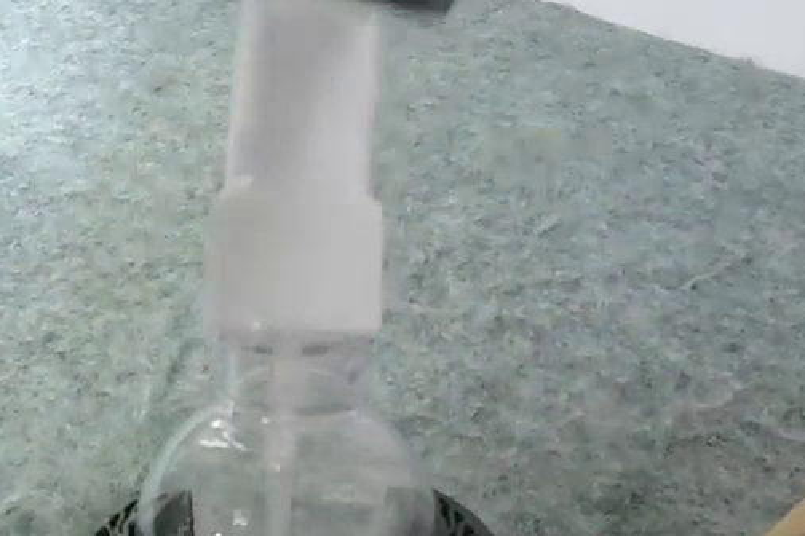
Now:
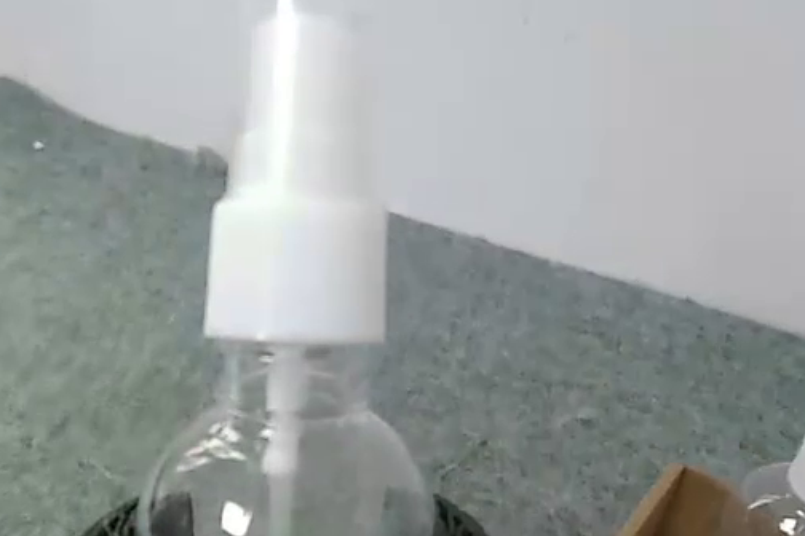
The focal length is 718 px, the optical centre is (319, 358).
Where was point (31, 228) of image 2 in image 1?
[212, 12]
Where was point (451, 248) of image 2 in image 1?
[705, 69]
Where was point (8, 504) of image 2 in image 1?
[165, 244]
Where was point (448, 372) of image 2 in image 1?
[700, 185]
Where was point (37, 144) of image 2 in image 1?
out of view
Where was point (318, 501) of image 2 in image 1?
moved
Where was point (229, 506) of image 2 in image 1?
moved
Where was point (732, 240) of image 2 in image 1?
out of view
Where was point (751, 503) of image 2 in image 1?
out of view
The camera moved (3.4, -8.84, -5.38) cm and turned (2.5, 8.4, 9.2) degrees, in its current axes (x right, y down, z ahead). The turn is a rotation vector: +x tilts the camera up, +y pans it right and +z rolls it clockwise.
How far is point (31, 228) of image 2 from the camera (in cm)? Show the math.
In image 1: (212, 12)
Lens distortion: small
Without the rotation = (212, 12) rotated by (-2.5, -8.4, -9.2) degrees = (51, 68)
Disparity in y = 68 - 228 = -160 px
Pixels from centre = 68 - 358 = -290 px
Depth = (focal length * move down - pixels from centre * move ahead) / disparity = (718 * (-8.84) - (-290) * (-5.38)) / (-160) = (-6347.12 - 1560.2) / (-160) = -7907.32 / (-160) = 49.4 cm
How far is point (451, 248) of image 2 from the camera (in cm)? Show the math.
In image 1: (705, 69)
Lens distortion: small
Without the rotation = (705, 69) rotated by (-2.5, -8.4, -9.2) degrees = (530, 75)
Disparity in y = 75 - 248 = -173 px
Pixels from centre = 75 - 358 = -283 px
Depth = (focal length * move down - pixels from centre * move ahead) / disparity = (718 * (-8.84) - (-283) * (-5.38)) / (-173) = (-6347.12 - 1522.54) / (-173) = -7869.66 / (-173) = 45.5 cm
